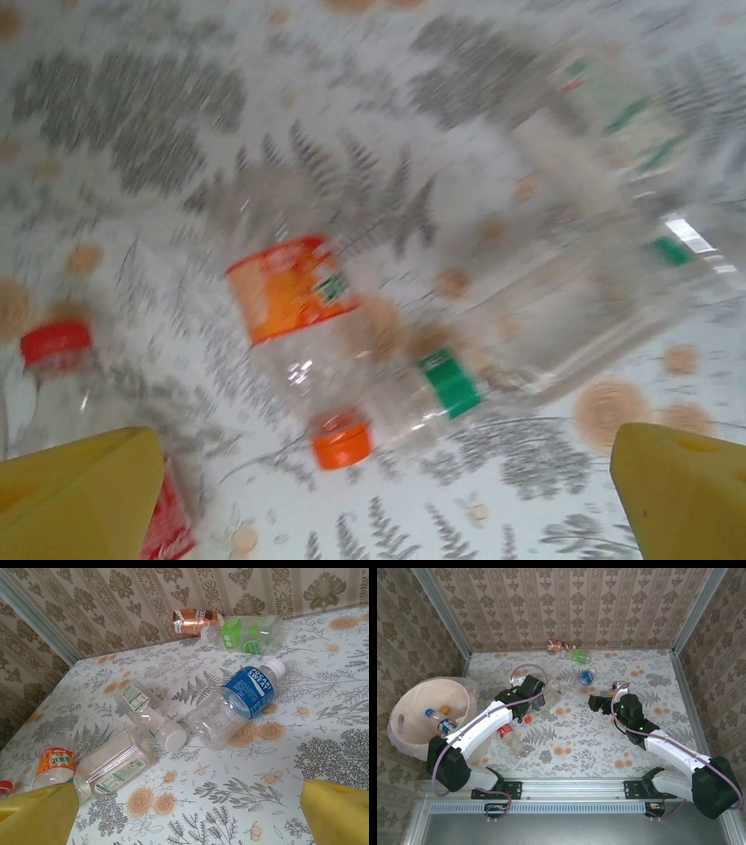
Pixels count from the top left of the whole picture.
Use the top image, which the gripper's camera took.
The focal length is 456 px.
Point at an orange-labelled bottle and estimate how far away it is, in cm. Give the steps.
Pixel: (292, 304)
Edge pixels: (247, 333), (356, 299)
Size in pixels = √((356 - 247)² + (333 - 299)²) = 114 px
Actual size ≈ 5.6 cm
Distance from the camera = focal length · actual size / size in pixels = 456 · 5.6 / 114 = 22.4 cm
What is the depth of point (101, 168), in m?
0.286
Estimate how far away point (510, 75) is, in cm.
30.4
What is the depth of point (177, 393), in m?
0.254
